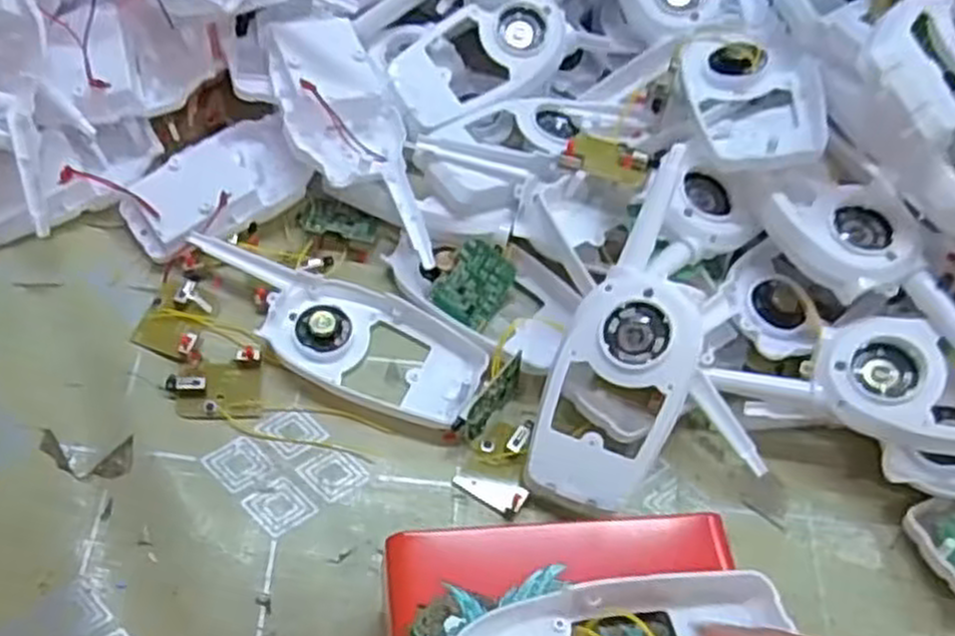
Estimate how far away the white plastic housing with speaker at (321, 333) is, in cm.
41.0
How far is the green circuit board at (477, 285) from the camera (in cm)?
41.9
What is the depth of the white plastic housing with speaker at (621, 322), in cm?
36.3
